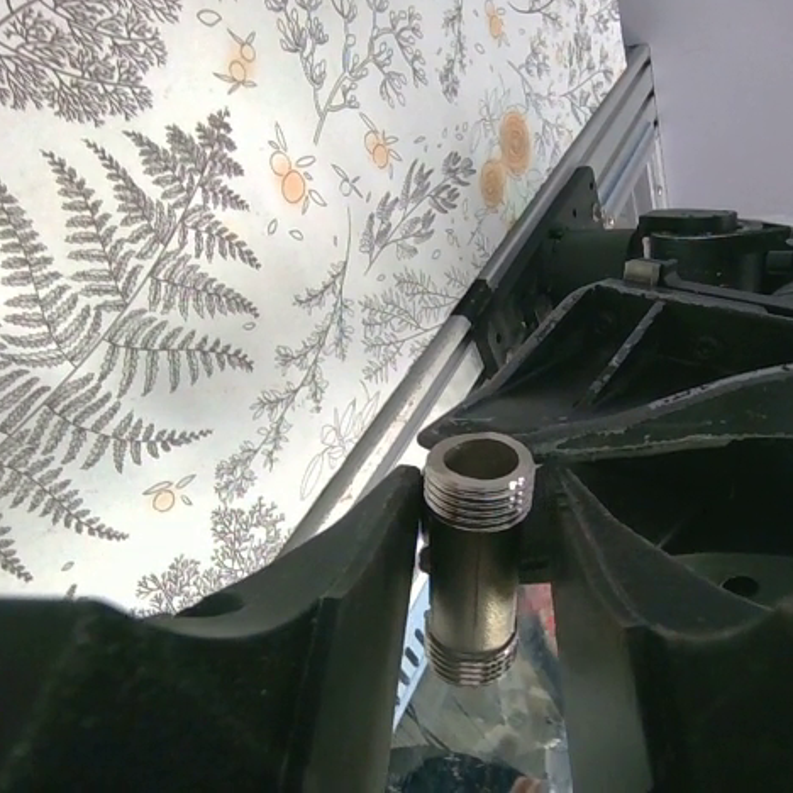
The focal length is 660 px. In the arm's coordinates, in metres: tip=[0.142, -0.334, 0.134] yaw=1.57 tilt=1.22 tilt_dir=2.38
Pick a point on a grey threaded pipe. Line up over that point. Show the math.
Grey threaded pipe: pixel (463, 636)
Going straight down, the gripper lands at: (137, 431)
Gap right in the image ≈ -0.018 m (measured parallel to the ground, though from here the point appears right of the landing spot)
Gap up in the image ≈ -0.028 m
Image right, in the arm's axes = (cos(yaw), sin(yaw)) = (cos(1.57), sin(1.57)) = (0.001, 1.000)
Image up, in the arm's axes = (-sin(yaw), cos(yaw)) = (-1.000, 0.001)
Move = gap right × image right + gap up × image up = -0.018 × (0.001, 1.000) + (-0.028) × (-1.000, 0.001) = (0.028, -0.018) m
New position = tip + move = (0.142, -0.334) + (0.028, -0.018) = (0.170, -0.352) m
Distance to move = √(0.028² + (-0.018)²) = 0.033 m
Lined up before moving (within 0.02 m)? 0.033 ≥ 0.02, so no
